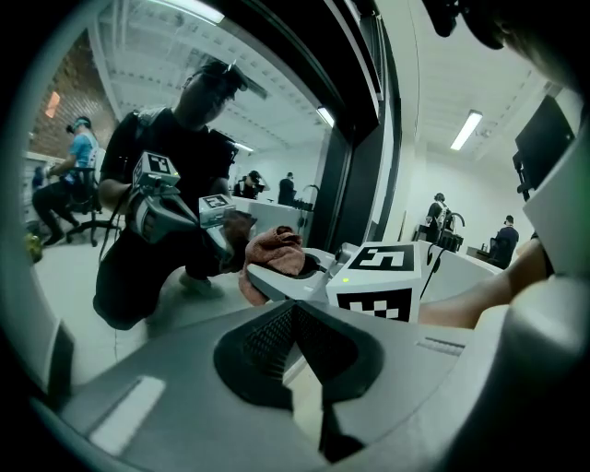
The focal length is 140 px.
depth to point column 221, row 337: 2 inches.
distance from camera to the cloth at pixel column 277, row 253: 7 inches.
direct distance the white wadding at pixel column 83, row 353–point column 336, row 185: Can't see any white wadding.
